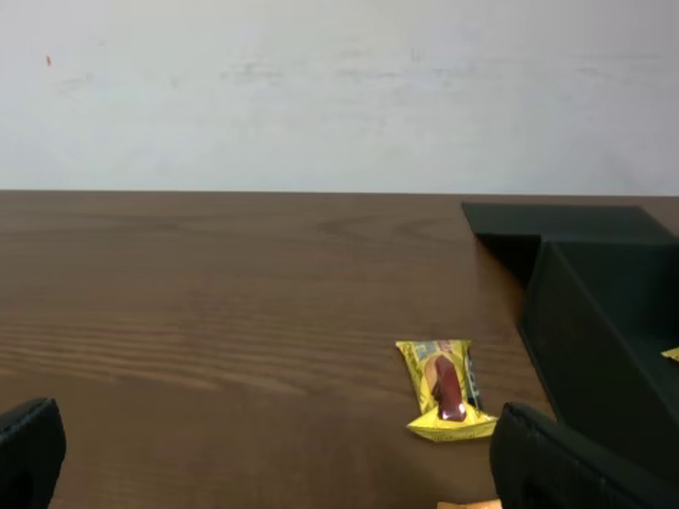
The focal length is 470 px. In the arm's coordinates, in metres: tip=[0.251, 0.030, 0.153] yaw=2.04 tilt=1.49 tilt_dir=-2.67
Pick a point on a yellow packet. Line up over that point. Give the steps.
Yellow packet: pixel (453, 419)
Where the gripper would land: below the image
Offset right in the image ≈ 0.100 m
Offset up in the image ≈ 0.120 m
Image right, in the arm's axes = (cos(yaw), sin(yaw)) = (cos(2.04), sin(2.04)) = (-0.452, 0.892)
Image up, in the arm's axes = (-sin(yaw), cos(yaw)) = (-0.892, -0.452)
Move = offset right × image right + offset up × image up = 0.100 × (-0.452, 0.892) + 0.120 × (-0.892, -0.452) = (-0.152, 0.035) m
New position = tip + move = (0.251, 0.030) + (-0.152, 0.035) = (0.099, 0.065) m
Distance to move = √((-0.152)² + 0.035²) = 0.156 m
Already lined up (within 0.02 m)? 0.156 ≥ 0.02, so no
